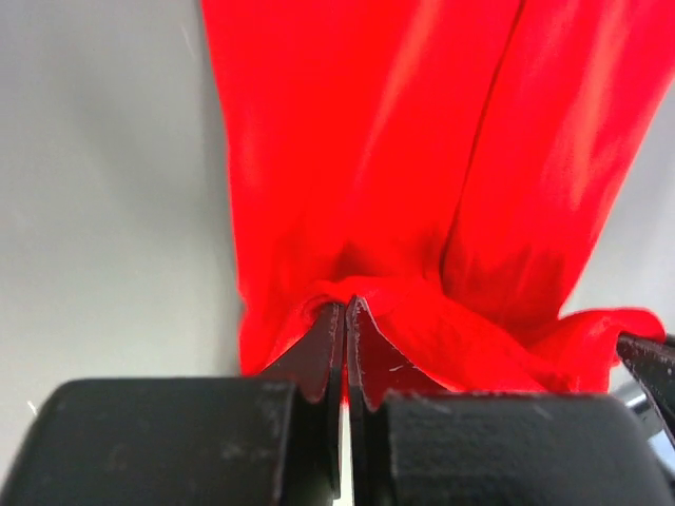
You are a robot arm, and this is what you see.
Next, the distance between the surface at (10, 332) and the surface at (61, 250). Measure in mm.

Around 40 millimeters.

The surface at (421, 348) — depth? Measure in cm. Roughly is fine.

20 centimeters, roughly.

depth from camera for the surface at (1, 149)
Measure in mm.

It's about 127 millimeters away.

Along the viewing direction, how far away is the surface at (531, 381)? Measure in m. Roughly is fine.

About 0.21 meters from the camera.

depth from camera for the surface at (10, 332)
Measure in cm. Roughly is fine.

I'd say 15 centimeters.

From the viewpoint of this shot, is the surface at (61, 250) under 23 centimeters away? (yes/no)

yes

